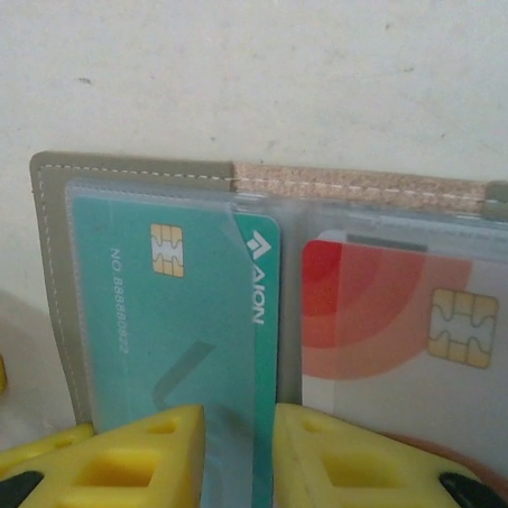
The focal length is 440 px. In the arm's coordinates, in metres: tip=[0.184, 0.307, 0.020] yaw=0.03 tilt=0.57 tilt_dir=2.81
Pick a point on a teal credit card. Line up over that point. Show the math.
Teal credit card: at (178, 277)
Going straight down, the gripper lands at: (250, 418)
Offset right in the image ≈ -0.019 m
Offset up in the image ≈ 0.030 m
Image right, in the arm's axes = (cos(yaw), sin(yaw)) = (cos(0.03), sin(0.03)) = (1.000, 0.030)
Image up, in the arm's axes = (-sin(yaw), cos(yaw)) = (-0.030, 1.000)
Move = offset right · image right + offset up · image up = -0.019 · (1.000, 0.030) + 0.030 · (-0.030, 1.000) = (-0.020, 0.029) m
Target = tip + move = (0.184, 0.307) + (-0.020, 0.029) = (0.164, 0.336) m
Distance to move = √((-0.020)² + 0.029²) = 0.035 m
Already lined up (within 0.02 m)? 0.035 ≥ 0.02, so no
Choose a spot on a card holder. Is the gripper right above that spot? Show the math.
Card holder: at (482, 236)
Going straight down, the gripper lands at: (250, 418)
Offset right in the image ≈ 0.039 m
Offset up in the image ≈ 0.046 m
Image right, in the arm's axes = (cos(yaw), sin(yaw)) = (cos(0.03), sin(0.03)) = (1.000, 0.030)
Image up, in the arm's axes = (-sin(yaw), cos(yaw)) = (-0.030, 1.000)
Move = offset right · image right + offset up · image up = 0.039 · (1.000, 0.030) + 0.046 · (-0.030, 1.000) = (0.038, 0.047) m
Target = tip + move = (0.184, 0.307) + (0.038, 0.047) = (0.222, 0.354) m
Distance to move = √(0.038² + 0.047²) = 0.060 m
Lined up (within 0.02 m)? 0.060 ≥ 0.02, so no
